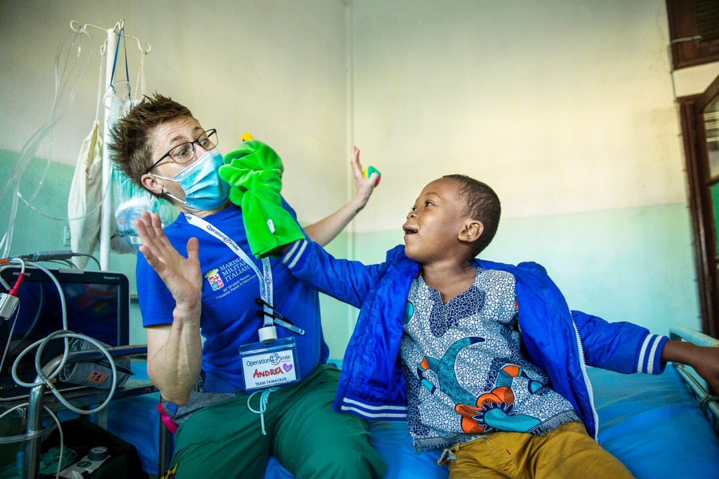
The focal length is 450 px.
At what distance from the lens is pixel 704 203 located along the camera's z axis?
3.09 m

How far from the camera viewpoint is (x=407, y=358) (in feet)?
4.14

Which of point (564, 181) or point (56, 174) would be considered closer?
point (56, 174)

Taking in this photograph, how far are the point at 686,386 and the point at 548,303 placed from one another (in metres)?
0.97

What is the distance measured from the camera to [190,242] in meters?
1.12

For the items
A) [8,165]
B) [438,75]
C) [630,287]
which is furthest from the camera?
[438,75]

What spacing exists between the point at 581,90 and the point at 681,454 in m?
3.17

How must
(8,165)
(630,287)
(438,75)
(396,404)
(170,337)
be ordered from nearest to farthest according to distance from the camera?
(170,337) → (396,404) → (8,165) → (630,287) → (438,75)

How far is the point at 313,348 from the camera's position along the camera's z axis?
1.37 meters

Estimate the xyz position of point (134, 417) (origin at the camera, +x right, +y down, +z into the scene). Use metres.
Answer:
(-0.90, 0.71, 1.79)

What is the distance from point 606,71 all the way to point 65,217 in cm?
381

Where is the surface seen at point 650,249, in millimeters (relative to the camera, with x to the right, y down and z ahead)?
(2108, 70, 3240)

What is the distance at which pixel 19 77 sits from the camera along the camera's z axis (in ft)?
6.88

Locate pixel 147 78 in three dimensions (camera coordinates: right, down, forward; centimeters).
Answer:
(-125, -95, 264)

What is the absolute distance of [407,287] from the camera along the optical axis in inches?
50.9

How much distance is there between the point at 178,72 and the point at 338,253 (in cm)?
202

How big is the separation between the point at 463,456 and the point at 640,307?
2794 mm

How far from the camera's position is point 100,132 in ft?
6.81

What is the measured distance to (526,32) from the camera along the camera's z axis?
3807 millimetres

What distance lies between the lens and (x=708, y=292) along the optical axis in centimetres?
303

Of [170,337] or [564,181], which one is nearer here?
[170,337]

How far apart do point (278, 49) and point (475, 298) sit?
10.5 ft

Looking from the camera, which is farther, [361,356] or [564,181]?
[564,181]
